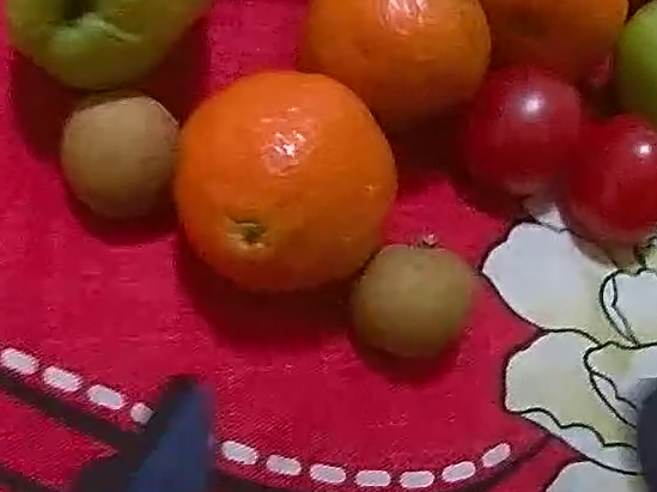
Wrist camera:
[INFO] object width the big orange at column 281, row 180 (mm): 40
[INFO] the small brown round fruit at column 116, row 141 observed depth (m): 0.129
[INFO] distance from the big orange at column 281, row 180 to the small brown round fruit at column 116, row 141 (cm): 3.5
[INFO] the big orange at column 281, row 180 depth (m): 0.121
